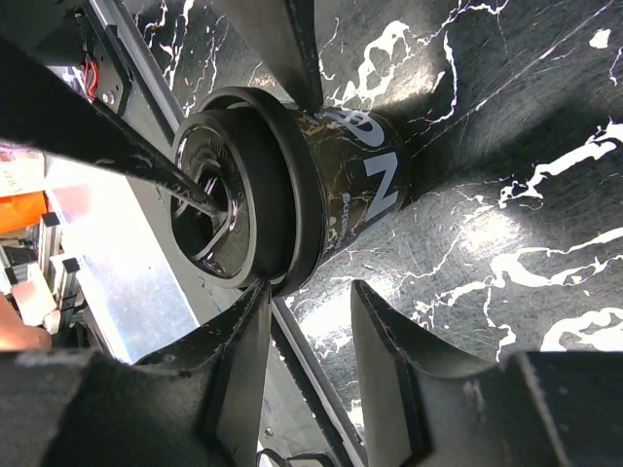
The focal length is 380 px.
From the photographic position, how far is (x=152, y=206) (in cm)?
43.7

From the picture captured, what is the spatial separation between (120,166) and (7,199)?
2.804 feet

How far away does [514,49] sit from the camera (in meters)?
0.162

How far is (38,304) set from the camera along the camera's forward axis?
3.039 feet

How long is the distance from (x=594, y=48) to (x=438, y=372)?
152 millimetres

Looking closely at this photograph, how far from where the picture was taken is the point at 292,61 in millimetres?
132

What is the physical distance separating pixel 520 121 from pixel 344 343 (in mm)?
191

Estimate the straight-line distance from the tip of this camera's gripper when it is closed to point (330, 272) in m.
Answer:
0.127

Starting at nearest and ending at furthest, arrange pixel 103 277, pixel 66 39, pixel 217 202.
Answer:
pixel 217 202 < pixel 66 39 < pixel 103 277

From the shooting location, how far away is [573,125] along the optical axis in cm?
15.5

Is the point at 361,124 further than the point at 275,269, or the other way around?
the point at 361,124

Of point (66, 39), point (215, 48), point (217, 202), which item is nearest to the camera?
point (217, 202)

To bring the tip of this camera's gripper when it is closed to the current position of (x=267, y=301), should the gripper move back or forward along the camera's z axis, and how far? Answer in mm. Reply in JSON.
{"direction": "back", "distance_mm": 19}

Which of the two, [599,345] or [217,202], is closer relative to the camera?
[217,202]

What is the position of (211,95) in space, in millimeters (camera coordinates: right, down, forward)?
(-41, -56, 151)

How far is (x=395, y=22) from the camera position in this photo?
19.3 cm

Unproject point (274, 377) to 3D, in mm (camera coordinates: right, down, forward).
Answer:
(-38, 133, 361)

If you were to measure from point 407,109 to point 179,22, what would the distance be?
229mm

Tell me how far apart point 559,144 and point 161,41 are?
1.097 feet

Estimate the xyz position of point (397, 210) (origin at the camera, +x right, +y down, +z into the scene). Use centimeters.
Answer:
(4.8, -1.6, 22.3)

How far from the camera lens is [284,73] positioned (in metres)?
0.143

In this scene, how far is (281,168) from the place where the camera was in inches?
5.21

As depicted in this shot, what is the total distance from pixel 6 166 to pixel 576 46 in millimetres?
853

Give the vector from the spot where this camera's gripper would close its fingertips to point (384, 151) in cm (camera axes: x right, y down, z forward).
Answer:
(3.4, -5.9, 2.7)

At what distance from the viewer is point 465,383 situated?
0.043 m

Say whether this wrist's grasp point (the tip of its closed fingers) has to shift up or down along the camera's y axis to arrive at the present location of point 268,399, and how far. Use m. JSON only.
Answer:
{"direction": "down", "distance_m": 0.142}

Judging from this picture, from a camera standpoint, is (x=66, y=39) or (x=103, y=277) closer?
(x=66, y=39)
